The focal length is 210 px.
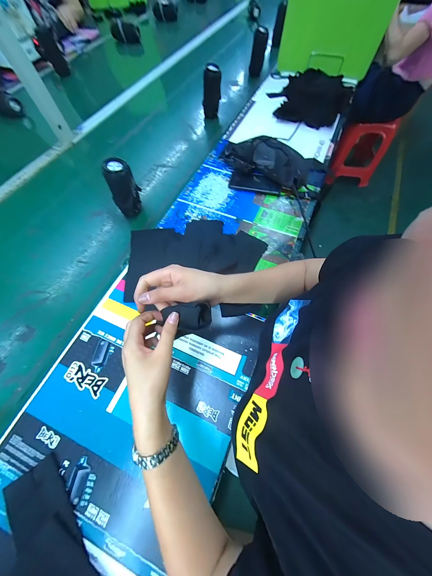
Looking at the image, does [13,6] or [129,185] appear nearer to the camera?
[129,185]

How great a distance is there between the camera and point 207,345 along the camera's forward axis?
438 mm

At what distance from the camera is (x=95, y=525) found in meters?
0.321

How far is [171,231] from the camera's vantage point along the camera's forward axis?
0.562 meters

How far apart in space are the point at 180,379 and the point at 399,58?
1575 millimetres

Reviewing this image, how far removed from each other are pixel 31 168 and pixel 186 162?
0.501 metres

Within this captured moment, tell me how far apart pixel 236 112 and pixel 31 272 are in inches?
35.61

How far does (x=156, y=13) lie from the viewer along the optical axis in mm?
1135

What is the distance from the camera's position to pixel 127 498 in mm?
335

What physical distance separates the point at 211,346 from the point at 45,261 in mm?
485

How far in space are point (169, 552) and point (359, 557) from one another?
20.6cm

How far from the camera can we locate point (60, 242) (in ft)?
1.841

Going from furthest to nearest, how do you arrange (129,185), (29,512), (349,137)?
1. (349,137)
2. (129,185)
3. (29,512)

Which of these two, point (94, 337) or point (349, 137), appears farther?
point (349, 137)

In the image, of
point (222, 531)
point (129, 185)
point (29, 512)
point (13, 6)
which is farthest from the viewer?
point (13, 6)

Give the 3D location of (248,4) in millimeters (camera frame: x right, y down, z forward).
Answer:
(172, -1484, 1085)

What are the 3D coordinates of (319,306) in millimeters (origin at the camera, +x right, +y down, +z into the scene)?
(125, 22, 251)

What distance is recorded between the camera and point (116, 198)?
0.539m

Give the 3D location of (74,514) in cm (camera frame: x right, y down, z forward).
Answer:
(-22.3, 35.6, 32.5)

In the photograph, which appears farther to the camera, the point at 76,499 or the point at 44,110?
the point at 44,110

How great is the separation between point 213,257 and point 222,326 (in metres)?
0.163

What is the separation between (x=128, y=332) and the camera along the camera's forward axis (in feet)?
0.943

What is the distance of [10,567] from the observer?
290mm
